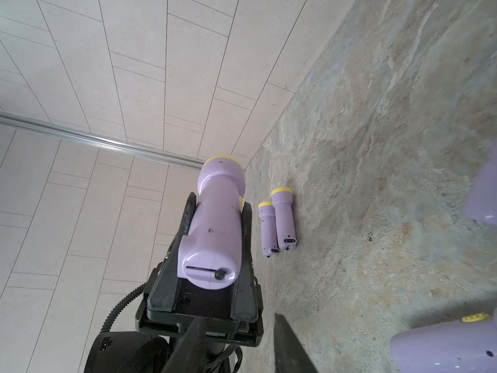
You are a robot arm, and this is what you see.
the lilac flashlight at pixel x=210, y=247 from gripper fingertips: 5.0 centimeters
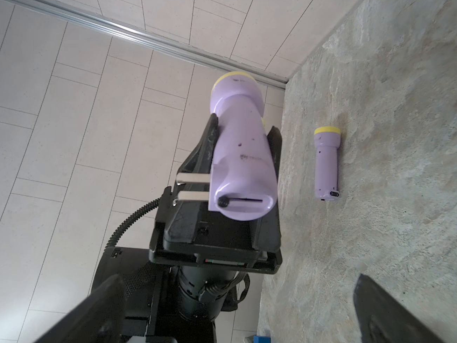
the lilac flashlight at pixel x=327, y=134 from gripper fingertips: 38.0 centimeters
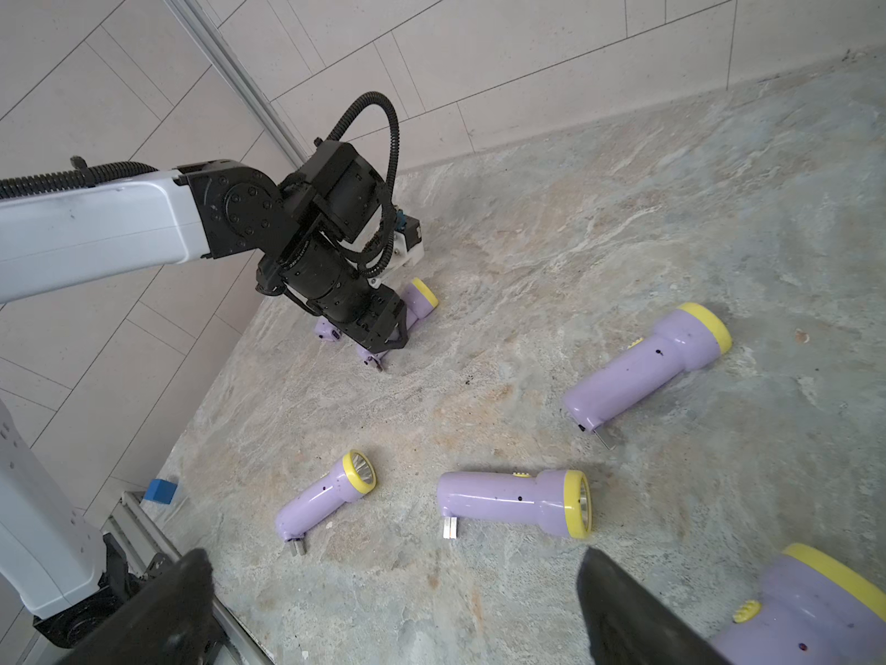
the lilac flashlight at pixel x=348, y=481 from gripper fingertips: 31.1 centimeters
